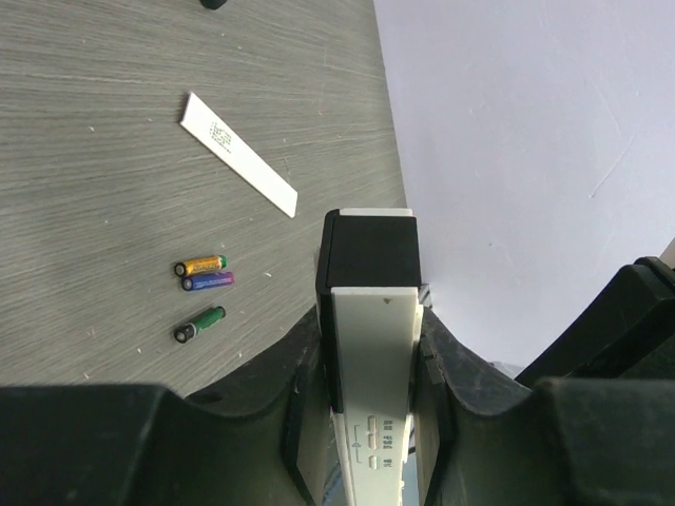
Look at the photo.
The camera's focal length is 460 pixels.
From the viewpoint of this photo, the remote control at (368, 253) is 10 centimetres away.
The camera sees the white strip at (238, 153) at a depth of 39 centimetres.
The range from the camera to the spot at pixel (462, 395) is 7 centimetres.
